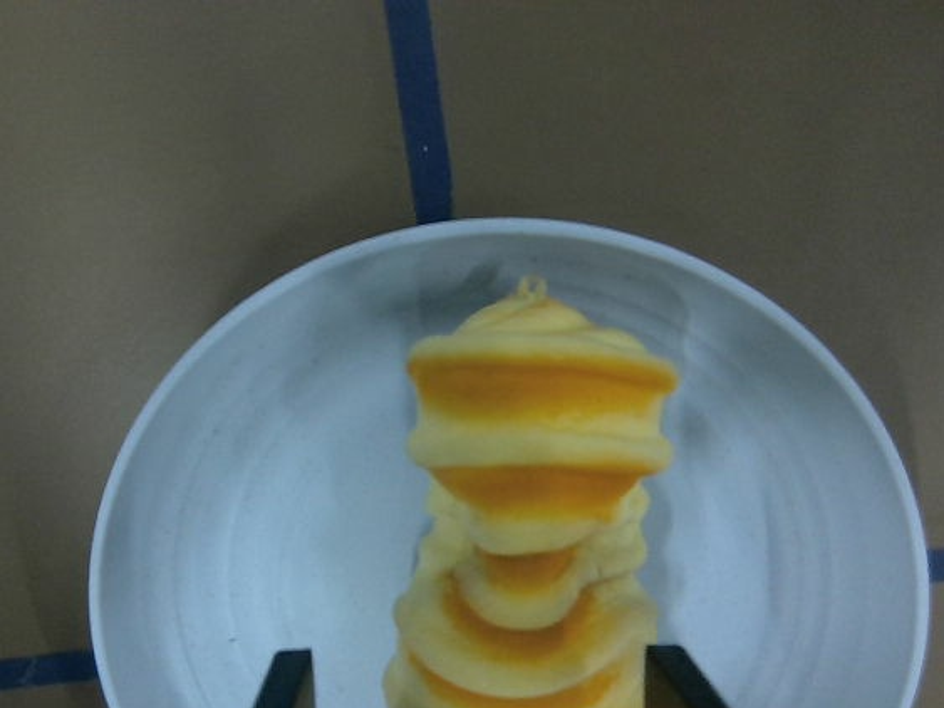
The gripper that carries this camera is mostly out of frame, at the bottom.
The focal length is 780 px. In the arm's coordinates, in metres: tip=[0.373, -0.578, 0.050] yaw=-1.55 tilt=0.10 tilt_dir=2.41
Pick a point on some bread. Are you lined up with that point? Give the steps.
Bread: pixel (544, 504)
Where the gripper would land: (476, 669)
Offset right in the image ~ 0.014 m
Offset up in the image ~ 0.037 m
Image right, in the arm's axes = (cos(yaw), sin(yaw)) = (cos(-1.55), sin(-1.55)) = (0.021, -1.000)
Image up, in the arm's axes = (-sin(yaw), cos(yaw)) = (1.000, 0.021)
Move = offset right * image right + offset up * image up = 0.014 * (0.021, -1.000) + 0.037 * (1.000, 0.021) = (0.037, -0.013) m
Target = tip + move = (0.373, -0.578) + (0.037, -0.013) = (0.410, -0.591) m
Length of the move = sqrt(0.037**2 + (-0.013)**2) = 0.039 m
Lined up (within 0.02 m)? 0.039 >= 0.02, so no
